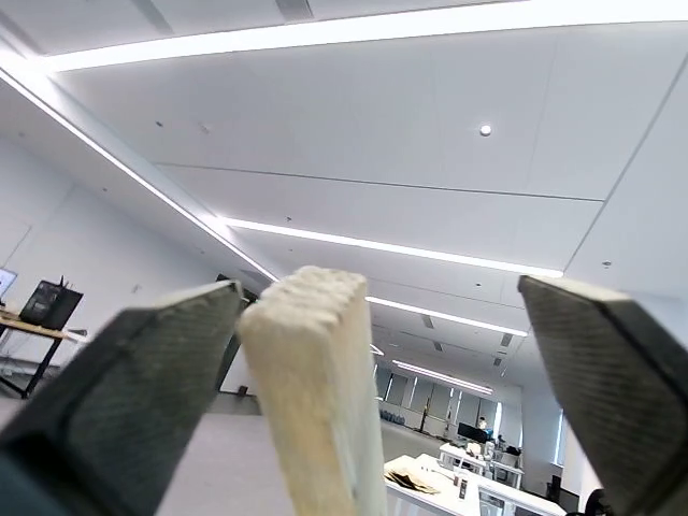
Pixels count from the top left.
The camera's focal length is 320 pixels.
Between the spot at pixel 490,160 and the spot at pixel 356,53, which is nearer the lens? the spot at pixel 356,53
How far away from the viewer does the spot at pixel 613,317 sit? around 0.2 feet
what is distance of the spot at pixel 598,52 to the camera around 4.1 feet
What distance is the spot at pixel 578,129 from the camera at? around 5.0 feet
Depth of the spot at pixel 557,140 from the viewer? around 5.3 feet
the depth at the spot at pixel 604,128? around 4.9 feet
